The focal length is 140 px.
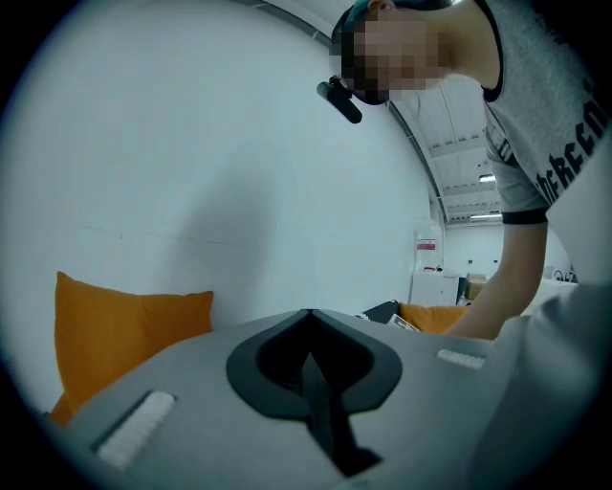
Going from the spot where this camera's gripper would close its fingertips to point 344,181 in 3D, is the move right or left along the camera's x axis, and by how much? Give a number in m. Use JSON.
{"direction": "right", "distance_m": 0.169}

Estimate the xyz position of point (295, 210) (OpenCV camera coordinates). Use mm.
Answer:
(-38, -115, 480)

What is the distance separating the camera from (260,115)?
396mm

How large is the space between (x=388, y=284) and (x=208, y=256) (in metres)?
1.00

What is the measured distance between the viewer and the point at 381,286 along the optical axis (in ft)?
2.66

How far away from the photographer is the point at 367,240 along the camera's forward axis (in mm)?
727

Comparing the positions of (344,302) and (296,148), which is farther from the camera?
(344,302)

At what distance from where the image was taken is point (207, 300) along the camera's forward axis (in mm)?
294

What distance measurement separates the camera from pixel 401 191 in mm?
1081

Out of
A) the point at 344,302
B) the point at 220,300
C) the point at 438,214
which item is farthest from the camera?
the point at 438,214

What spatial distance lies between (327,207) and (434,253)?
1.24 meters

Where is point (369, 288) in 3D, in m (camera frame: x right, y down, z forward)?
(0.337, 0.241, 0.727)

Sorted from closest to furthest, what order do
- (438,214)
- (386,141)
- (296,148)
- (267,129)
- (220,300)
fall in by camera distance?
(220,300) → (267,129) → (296,148) → (386,141) → (438,214)

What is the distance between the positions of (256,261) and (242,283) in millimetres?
73

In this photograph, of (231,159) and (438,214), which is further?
(438,214)

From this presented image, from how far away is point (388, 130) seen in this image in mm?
1079

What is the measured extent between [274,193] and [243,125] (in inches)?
10.01

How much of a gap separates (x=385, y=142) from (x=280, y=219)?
1.22 meters

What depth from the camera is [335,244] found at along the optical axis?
23.07 inches

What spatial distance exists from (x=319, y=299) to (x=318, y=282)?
0.212 ft

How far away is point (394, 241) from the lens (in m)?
0.94

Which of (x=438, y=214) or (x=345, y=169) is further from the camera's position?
(x=438, y=214)

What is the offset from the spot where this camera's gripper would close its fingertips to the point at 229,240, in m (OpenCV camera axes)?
(-0.211, -0.062, 0.244)

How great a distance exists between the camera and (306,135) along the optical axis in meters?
0.51

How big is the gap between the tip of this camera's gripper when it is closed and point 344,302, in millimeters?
564

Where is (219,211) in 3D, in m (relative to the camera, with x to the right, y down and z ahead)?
(-0.229, -0.086, 0.338)

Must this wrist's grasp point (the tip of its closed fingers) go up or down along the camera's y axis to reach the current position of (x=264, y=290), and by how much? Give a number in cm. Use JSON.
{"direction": "down", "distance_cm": 8.3}
